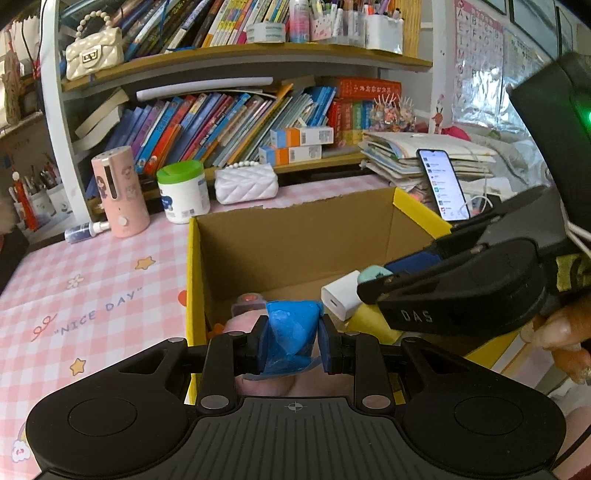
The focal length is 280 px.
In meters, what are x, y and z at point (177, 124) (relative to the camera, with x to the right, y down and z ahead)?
(-0.265, -0.289, 0.524)

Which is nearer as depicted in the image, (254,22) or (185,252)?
(185,252)

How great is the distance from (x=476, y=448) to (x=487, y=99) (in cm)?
170.7

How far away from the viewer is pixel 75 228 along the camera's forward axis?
0.446 metres

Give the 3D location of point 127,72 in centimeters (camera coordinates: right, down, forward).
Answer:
(-34.5, -37.4, 39.3)

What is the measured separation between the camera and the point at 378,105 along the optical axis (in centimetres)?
65.3

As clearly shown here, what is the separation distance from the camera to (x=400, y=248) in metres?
0.329

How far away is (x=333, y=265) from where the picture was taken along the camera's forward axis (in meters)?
0.347

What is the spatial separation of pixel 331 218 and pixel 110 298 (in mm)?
325

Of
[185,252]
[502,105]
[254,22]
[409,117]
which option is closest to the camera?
[185,252]

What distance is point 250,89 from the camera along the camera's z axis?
1.827 ft

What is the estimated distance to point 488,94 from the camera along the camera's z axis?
1.054 meters

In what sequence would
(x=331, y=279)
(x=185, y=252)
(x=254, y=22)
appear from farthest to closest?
1. (x=254, y=22)
2. (x=185, y=252)
3. (x=331, y=279)

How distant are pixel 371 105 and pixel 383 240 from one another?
569 millimetres

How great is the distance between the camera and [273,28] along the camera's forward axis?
42.2cm

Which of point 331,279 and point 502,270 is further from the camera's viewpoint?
point 331,279

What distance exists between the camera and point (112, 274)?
374 millimetres

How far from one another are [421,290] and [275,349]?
3.03 inches

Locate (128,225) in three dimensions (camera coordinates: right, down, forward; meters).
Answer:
(-0.318, -0.057, 0.452)

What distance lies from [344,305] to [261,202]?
1.087 ft

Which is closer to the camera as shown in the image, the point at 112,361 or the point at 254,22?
the point at 112,361

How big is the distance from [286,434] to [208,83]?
62.8cm

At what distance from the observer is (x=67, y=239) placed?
0.439 metres
